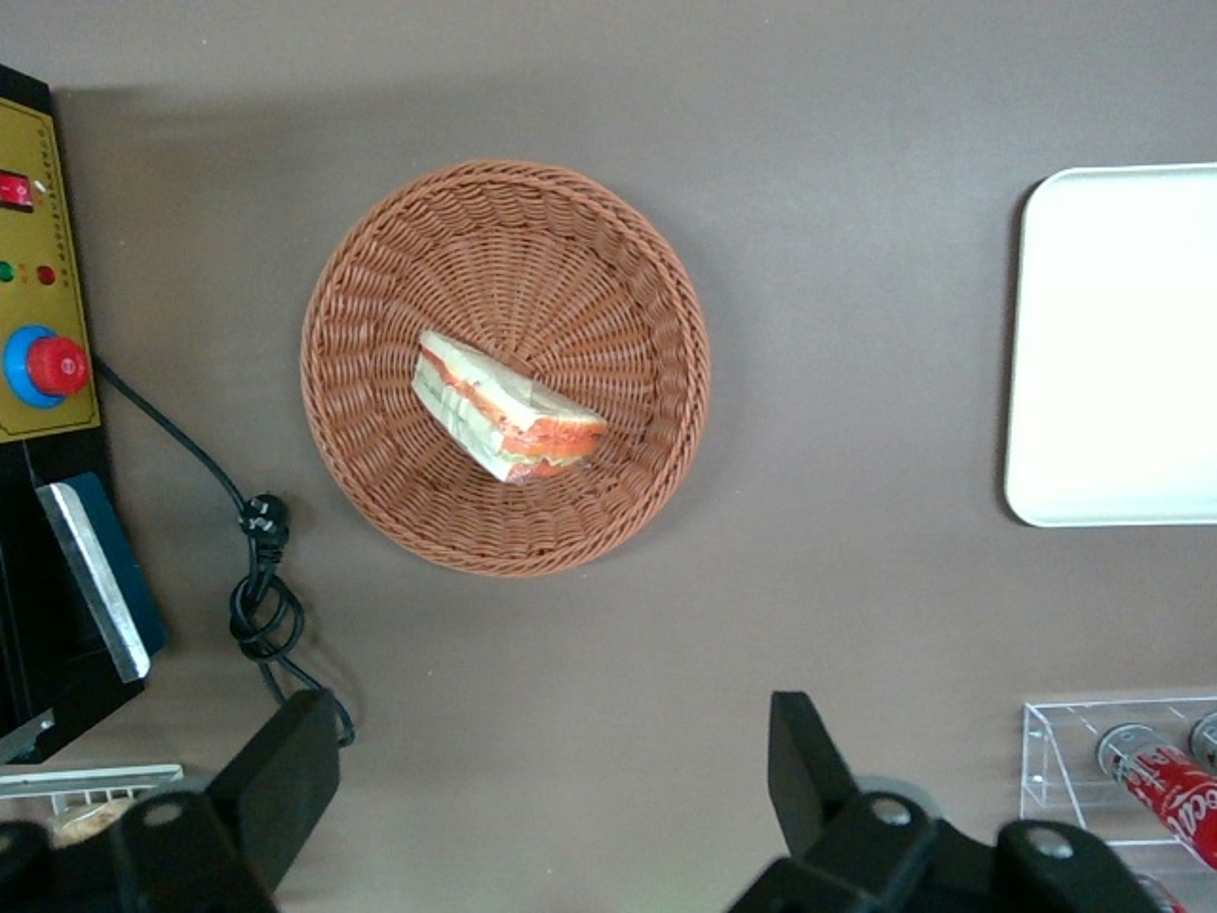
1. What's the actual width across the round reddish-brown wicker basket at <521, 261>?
0.290 meters
